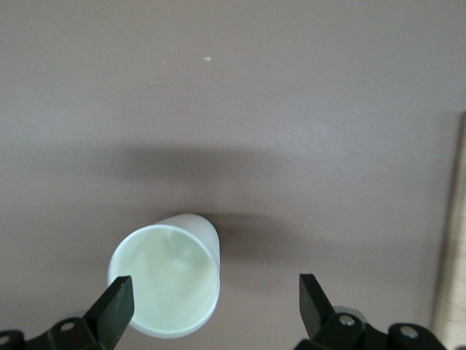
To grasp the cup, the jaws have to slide left.
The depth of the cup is 252 millimetres.
